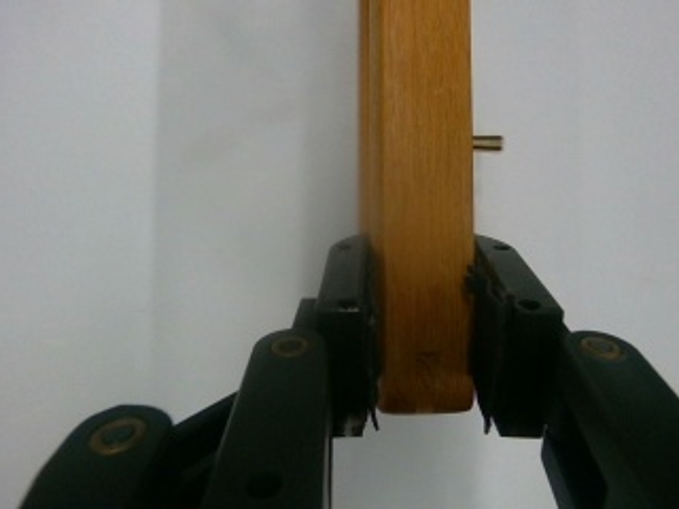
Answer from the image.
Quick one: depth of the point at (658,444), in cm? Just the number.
5.0
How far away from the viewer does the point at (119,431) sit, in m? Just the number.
0.058
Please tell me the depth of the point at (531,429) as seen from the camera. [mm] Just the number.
79
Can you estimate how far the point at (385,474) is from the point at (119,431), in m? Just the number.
0.180
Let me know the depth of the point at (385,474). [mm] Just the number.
212
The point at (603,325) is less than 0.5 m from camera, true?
yes
